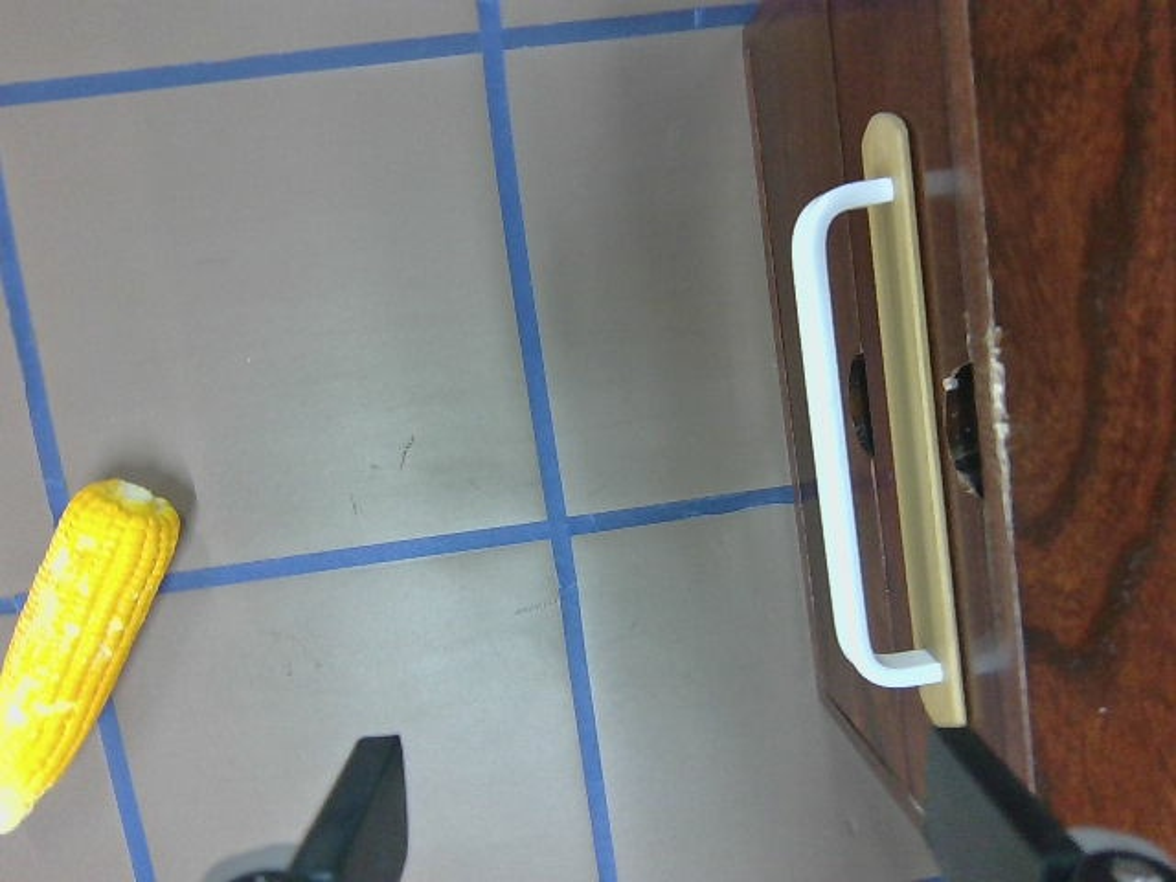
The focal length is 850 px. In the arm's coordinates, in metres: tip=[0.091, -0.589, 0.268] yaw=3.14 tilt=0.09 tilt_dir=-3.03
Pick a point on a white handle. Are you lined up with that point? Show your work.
White handle: at (888, 669)
Going straight down, the gripper lands at: (573, 502)
Error right in the image: about 0.093 m
Error up in the image: about -0.031 m
Image right, in the arm's axes = (cos(yaw), sin(yaw)) = (cos(3.14), sin(3.14)) = (-1.000, 0.002)
Image up, in the arm's axes = (-sin(yaw), cos(yaw)) = (-0.002, -1.000)
Move = error right * image right + error up * image up = 0.093 * (-1.000, 0.002) + (-0.031) * (-0.002, -1.000) = (-0.093, 0.031) m
Target = tip + move = (0.091, -0.589) + (-0.093, 0.031) = (-0.002, -0.558) m
Distance to move = sqrt((-0.093)^2 + 0.031^2) = 0.098 m
Lined up (within 0.02 m)? 0.098 >= 0.02, so no
